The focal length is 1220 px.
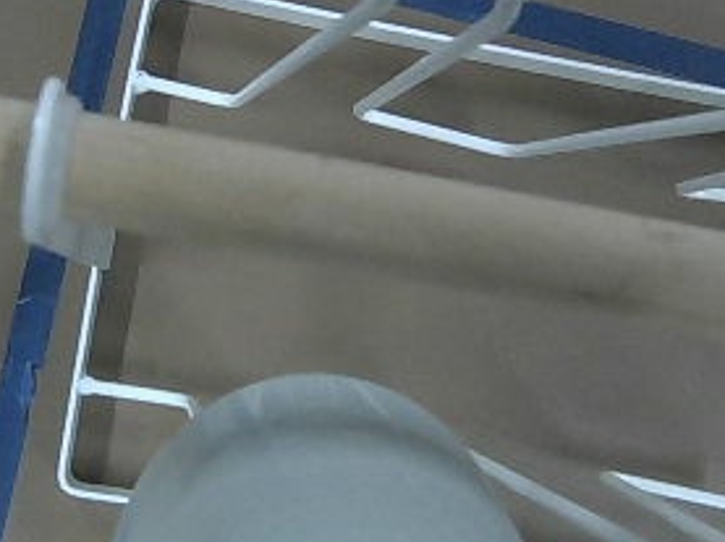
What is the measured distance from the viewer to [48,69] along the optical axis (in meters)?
0.308

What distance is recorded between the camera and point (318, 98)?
31.6 cm

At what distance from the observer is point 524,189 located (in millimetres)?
325

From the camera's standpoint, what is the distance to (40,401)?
30.5cm

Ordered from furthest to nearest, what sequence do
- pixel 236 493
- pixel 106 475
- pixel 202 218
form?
pixel 106 475
pixel 236 493
pixel 202 218

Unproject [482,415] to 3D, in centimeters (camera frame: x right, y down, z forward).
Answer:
(3.1, 3.8, 32.1)

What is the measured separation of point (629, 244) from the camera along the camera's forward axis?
150 mm

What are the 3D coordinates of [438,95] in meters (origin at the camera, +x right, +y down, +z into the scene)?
(0.020, -0.046, 0.321)

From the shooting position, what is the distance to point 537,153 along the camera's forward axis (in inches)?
12.71

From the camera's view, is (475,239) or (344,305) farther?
(344,305)

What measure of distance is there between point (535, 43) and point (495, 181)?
38mm

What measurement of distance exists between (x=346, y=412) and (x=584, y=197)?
0.158 meters

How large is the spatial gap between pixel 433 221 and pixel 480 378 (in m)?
0.180

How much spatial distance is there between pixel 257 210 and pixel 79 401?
177 mm

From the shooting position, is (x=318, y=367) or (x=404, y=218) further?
(x=318, y=367)

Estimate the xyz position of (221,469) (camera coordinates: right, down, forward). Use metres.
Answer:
(-0.021, 0.029, 0.177)

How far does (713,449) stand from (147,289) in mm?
154

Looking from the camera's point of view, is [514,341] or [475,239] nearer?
[475,239]

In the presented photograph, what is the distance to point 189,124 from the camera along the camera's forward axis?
31.0cm

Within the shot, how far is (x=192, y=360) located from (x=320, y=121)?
0.070 m

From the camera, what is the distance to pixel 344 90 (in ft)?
1.040

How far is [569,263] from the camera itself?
148 mm

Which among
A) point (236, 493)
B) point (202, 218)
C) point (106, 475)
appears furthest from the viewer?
point (106, 475)
